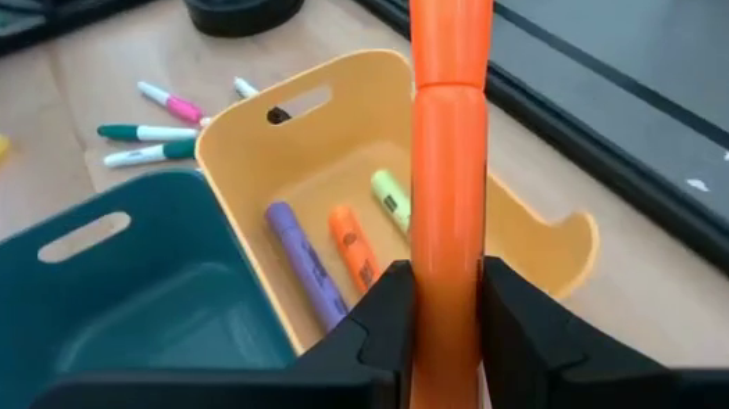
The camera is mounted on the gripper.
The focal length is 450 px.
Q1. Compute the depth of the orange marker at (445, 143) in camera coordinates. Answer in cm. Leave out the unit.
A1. 9.0

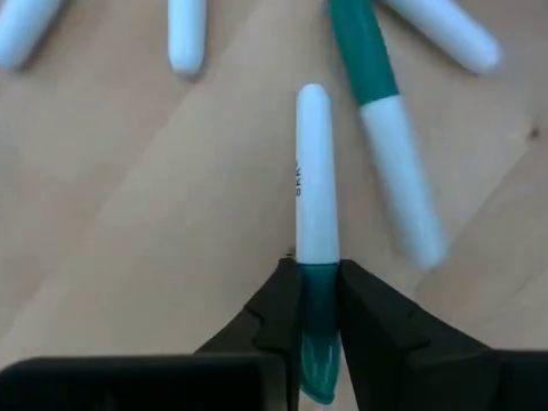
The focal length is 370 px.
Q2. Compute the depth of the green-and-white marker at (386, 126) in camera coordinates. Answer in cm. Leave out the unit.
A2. 9.8

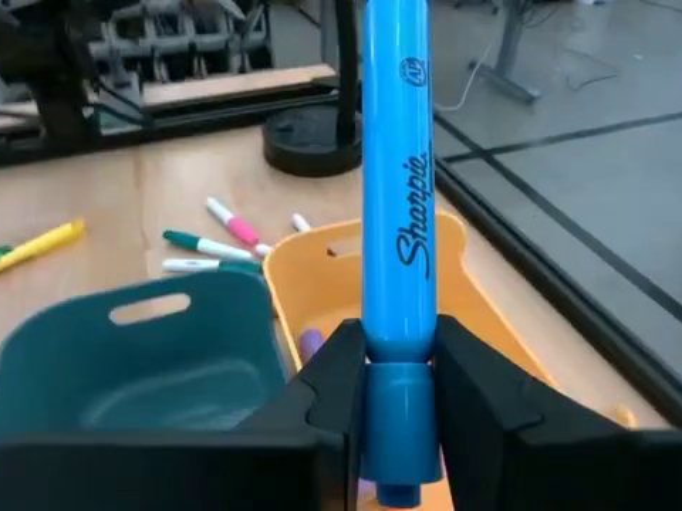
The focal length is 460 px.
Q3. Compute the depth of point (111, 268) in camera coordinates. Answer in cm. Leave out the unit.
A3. 40.5

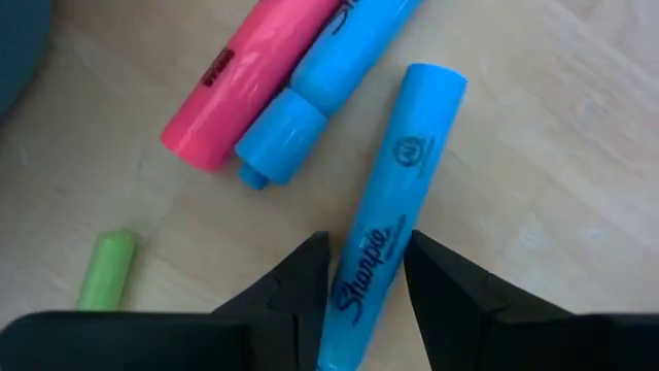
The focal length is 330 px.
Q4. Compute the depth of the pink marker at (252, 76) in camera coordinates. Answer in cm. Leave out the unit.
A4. 9.1

